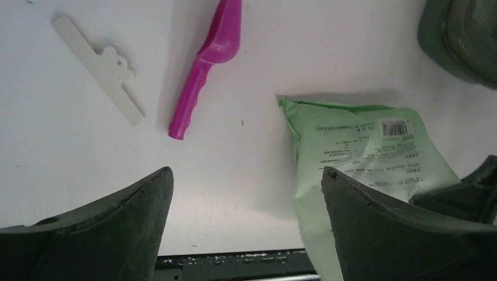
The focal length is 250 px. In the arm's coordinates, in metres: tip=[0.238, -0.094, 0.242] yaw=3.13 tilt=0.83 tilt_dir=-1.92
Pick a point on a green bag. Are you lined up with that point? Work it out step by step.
Green bag: pixel (366, 140)
Where the gripper would land if lowered vertically: (194, 136)
Error right in the image ≈ 0.250 m
Error up in the image ≈ -0.008 m
Image right, in the arm's axes = (cos(yaw), sin(yaw)) = (cos(3.13), sin(3.13)) = (-1.000, 0.012)
Image up, in the arm's axes = (-sin(yaw), cos(yaw)) = (-0.012, -1.000)
Move = error right × image right + error up × image up = 0.250 × (-1.000, 0.012) + (-0.008) × (-0.012, -1.000) = (-0.250, 0.011) m
Target = tip + move = (0.238, -0.094) + (-0.250, 0.011) = (-0.012, -0.083) m
Length of the move = √((-0.250)² + 0.011²) = 0.250 m
Lined up (within 0.02 m)? 0.250 ≥ 0.02, so no
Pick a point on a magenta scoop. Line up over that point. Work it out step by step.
Magenta scoop: pixel (218, 51)
Where the gripper would land if lowered vertically: (194, 136)
Error right in the image ≈ 0.026 m
Error up in the image ≈ 0.111 m
Image right, in the arm's axes = (cos(yaw), sin(yaw)) = (cos(3.13), sin(3.13)) = (-1.000, 0.012)
Image up, in the arm's axes = (-sin(yaw), cos(yaw)) = (-0.012, -1.000)
Move = error right × image right + error up × image up = 0.026 × (-1.000, 0.012) + 0.111 × (-0.012, -1.000) = (-0.027, -0.111) m
Target = tip + move = (0.238, -0.094) + (-0.027, -0.111) = (0.211, -0.205) m
Length of the move = √((-0.027)² + (-0.111)²) = 0.114 m
Lined up already (within 0.02 m)? 0.114 ≥ 0.02, so no
